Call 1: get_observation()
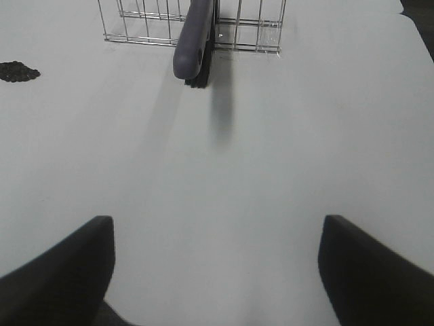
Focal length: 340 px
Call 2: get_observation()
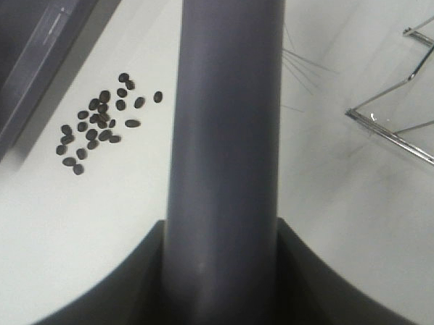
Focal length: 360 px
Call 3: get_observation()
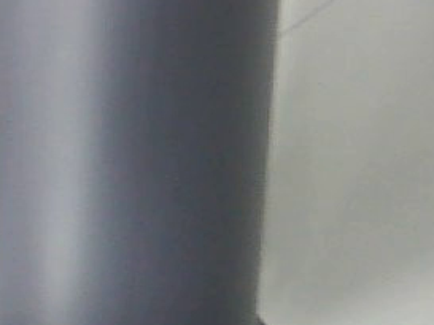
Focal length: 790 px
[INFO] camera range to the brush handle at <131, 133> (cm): 8
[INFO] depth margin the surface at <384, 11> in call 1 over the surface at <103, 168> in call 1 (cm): 26
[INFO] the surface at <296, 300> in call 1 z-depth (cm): 32
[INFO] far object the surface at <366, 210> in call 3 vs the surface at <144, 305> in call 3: surface at <366, 210> in call 3
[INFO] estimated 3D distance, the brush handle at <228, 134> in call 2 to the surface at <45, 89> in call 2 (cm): 28
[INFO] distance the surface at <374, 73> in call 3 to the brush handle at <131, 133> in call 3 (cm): 16
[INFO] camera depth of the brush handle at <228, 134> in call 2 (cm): 8
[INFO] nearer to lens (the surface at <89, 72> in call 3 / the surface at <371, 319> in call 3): surface at <89, 72> in call 3
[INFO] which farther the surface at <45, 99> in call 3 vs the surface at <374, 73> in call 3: surface at <374, 73> in call 3
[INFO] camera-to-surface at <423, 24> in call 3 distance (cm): 23
